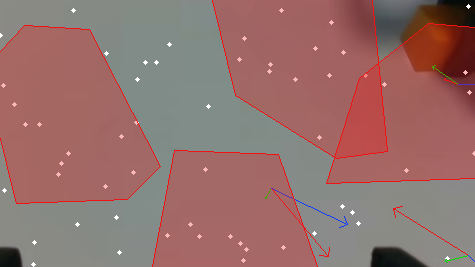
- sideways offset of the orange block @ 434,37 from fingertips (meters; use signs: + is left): -0.202
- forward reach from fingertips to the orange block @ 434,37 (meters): 0.350
